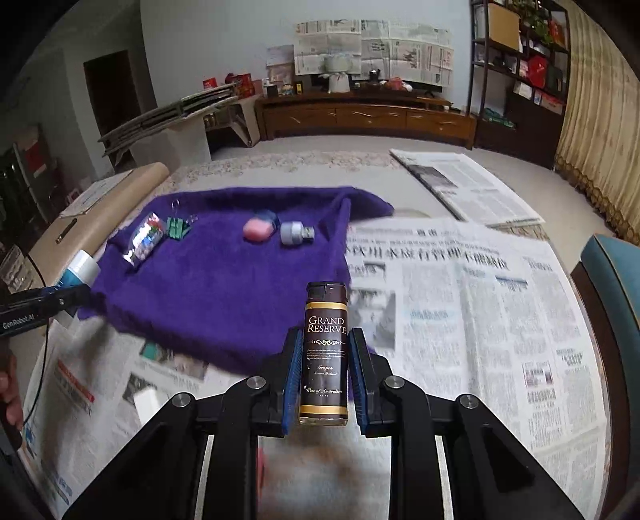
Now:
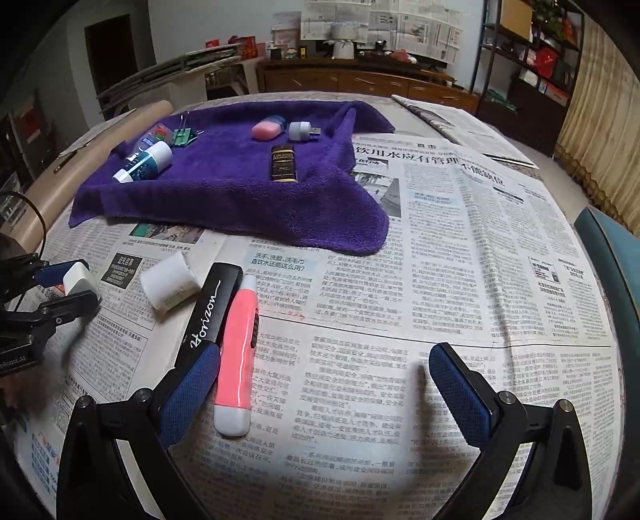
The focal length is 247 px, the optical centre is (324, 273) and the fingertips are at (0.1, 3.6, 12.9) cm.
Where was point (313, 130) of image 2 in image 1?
[306, 232]
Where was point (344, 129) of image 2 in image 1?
[338, 241]
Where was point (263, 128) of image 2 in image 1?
[254, 229]
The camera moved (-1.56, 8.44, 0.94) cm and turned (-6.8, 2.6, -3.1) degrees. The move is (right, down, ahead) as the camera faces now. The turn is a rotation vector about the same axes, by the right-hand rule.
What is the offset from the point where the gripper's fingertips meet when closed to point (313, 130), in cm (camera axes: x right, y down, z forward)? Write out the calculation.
Match in image 1: (306, 232)
Lens distortion: too large to triangulate
Depth ≈ 24.3 cm
Right of the camera ≈ -1.3 cm
Down from the camera ≈ -16.0 cm
Offset = (right, down, depth) − fingertips = (-1.3, -16.0, 24.3) − (0.1, 3.6, 12.9) = (-1.4, -19.6, 11.4) cm
Between the fingers? no
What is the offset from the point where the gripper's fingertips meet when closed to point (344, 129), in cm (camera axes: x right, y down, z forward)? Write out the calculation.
Match in image 1: (338, 241)
Lens distortion: too large to triangulate
Depth ≈ 20.5 cm
Right of the camera ≈ 1.9 cm
Down from the camera ≈ -13.6 cm
Offset = (right, down, depth) − fingertips = (1.9, -13.6, 20.5) − (0.1, 3.6, 12.9) = (1.8, -17.2, 7.6) cm
Between the fingers? no
